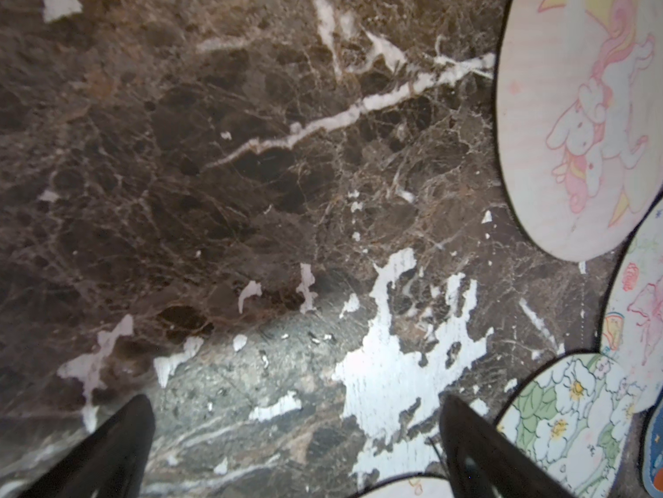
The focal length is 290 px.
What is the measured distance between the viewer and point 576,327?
0.22 meters

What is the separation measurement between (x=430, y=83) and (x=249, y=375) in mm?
142

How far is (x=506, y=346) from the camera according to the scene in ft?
0.63

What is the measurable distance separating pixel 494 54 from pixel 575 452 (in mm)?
268

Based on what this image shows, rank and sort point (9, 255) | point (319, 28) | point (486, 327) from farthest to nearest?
1. point (486, 327)
2. point (319, 28)
3. point (9, 255)

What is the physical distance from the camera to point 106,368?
0.09 metres

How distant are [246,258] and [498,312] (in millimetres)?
149

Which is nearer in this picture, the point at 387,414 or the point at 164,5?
the point at 164,5

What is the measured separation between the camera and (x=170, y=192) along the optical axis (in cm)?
9.5

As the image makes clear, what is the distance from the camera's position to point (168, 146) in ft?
0.30

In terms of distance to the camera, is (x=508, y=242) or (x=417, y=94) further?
(x=508, y=242)

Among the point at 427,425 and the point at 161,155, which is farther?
the point at 427,425

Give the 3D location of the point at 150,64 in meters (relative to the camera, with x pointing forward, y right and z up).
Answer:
(0.086, -0.058, 0.055)

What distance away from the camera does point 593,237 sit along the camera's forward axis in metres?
0.21

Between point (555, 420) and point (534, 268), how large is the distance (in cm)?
11.1

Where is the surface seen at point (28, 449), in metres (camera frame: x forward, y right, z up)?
(0.087, -0.101, -0.062)

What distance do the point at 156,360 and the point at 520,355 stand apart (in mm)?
206

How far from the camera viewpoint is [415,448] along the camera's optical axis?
0.17 metres

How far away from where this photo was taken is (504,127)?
0.16 metres

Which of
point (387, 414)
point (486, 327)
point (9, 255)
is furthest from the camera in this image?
point (486, 327)

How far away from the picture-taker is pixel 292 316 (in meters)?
0.12

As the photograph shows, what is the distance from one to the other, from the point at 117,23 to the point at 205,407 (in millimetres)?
128

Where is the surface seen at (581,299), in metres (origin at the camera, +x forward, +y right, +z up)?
(0.219, 0.164, -0.031)
